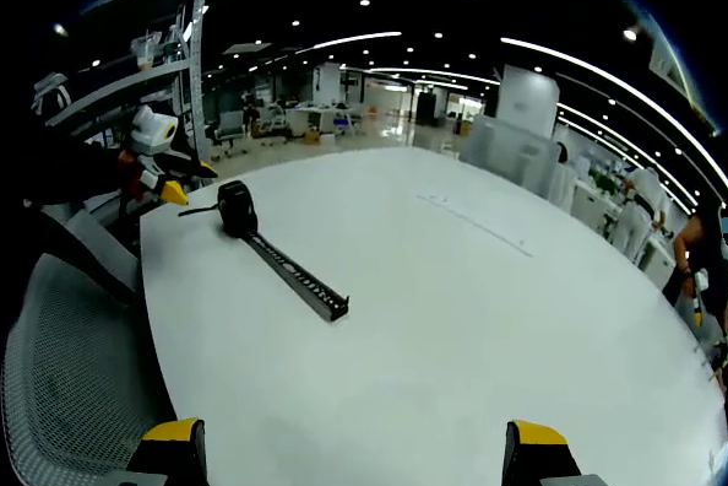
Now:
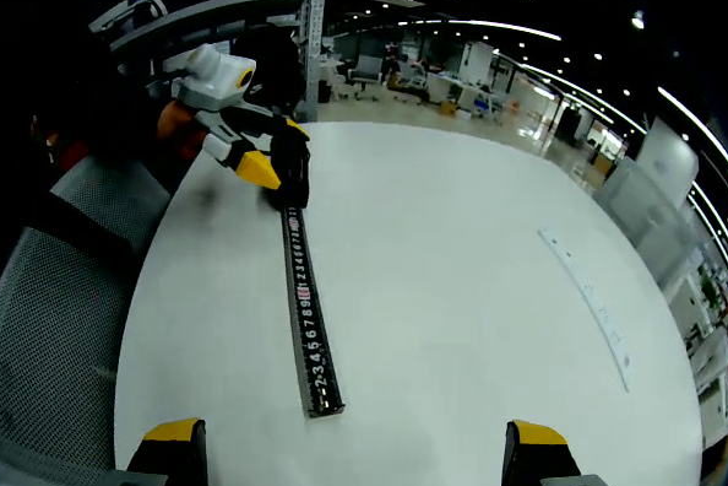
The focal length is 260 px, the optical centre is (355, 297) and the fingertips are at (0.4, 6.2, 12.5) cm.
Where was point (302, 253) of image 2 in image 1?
[283, 260]
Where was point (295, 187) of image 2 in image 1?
[247, 217]
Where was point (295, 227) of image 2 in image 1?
[262, 244]
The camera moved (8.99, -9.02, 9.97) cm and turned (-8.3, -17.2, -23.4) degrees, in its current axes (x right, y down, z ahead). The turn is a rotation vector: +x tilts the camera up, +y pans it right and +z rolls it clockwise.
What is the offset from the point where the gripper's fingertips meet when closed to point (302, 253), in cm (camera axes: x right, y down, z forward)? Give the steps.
Match in image 1: (283, 260)
Lens distortion: small
With the camera's turn undone = (283, 260) rotated by (8.3, 17.2, 23.4) degrees = (388, 212)
Parallax in x = 388 − 302 = 86 px
Pixels from centre = 388 − 355 = 33 px
Depth = (focal length × move right − pixels from centre × move ahead) ÷ parallax = (260 × 8.99 − 33 × 9.97) ÷ 86 = (2337.4 − 329.01) ÷ 86 = 2008.39 ÷ 86 = 23.4 cm
Right of the camera ≈ -5.0 cm
Down from the camera ≈ -4.0 cm
From the fingertips = (right, down, depth) − fingertips = (-5.0, -4.0, 23.4) − (0.4, 6.2, 12.5) = (-5.4, -10.2, 10.9) cm
Is that point where the fingertips would close? no
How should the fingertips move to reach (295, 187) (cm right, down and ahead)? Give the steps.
Match in image 1: (247, 217)
Lens distortion: small
With the camera's turn undone = (247, 217) rotated by (8.3, 17.2, 23.4) degrees = (372, 158)
Parallax in x = 372 − 295 = 77 px
Pixels from centre = 372 − 355 = 17 px
Depth = (focal length × move right − pixels from centre × move ahead) ÷ parallax = (260 × 8.99 − 17 × 9.97) ÷ 77 = (2337.4 − 169.49) ÷ 77 = 2167.91 ÷ 77 = 28.2 cm
Right of the camera ≈ -7.1 cm
Down from the camera ≈ -13.0 cm
From the fingertips = (right, down, depth) − fingertips = (-7.1, -13.0, 28.2) − (0.4, 6.2, 12.5) = (-7.5, -19.2, 15.7) cm
Is that point where the fingertips would close? no
